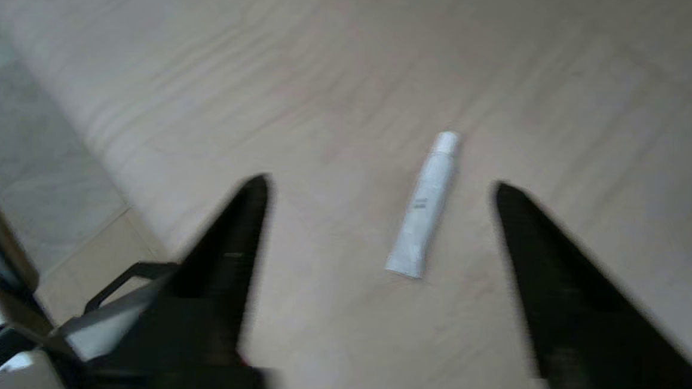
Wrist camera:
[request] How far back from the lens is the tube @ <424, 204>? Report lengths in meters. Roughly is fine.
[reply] 0.18 m.
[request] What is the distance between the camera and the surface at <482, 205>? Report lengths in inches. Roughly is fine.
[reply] Maybe 7 in.
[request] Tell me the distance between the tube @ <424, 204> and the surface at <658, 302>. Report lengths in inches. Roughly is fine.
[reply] Best guess: 4 in.
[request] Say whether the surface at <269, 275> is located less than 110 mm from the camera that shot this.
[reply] No
